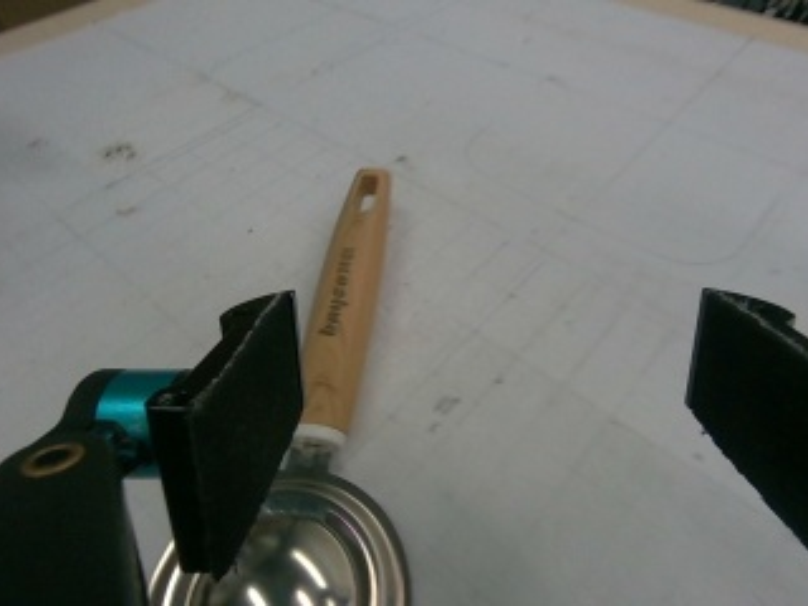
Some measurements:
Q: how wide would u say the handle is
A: Roughly 0.021 m
